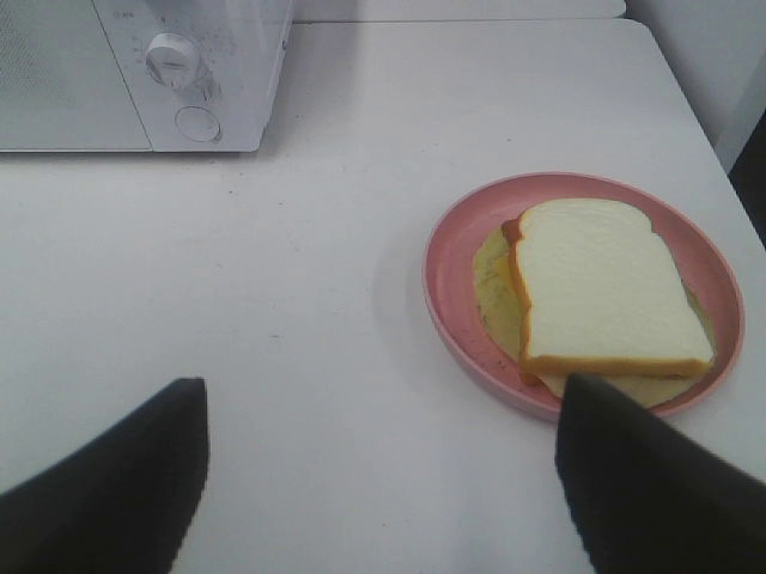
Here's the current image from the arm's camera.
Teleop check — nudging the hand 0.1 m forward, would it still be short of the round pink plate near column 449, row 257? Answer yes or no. Yes.
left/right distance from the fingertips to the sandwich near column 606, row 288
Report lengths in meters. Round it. Right by 0.14 m.
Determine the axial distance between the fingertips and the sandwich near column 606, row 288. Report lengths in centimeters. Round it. 24 cm.
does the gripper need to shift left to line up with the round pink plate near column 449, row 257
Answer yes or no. No.
